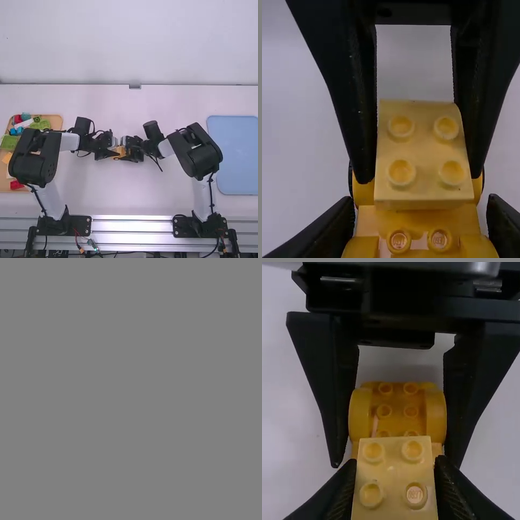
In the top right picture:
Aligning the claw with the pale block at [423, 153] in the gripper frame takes 0.0 inches to the right and 1.3 inches up.
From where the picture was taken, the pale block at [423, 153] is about 3.0 inches away.
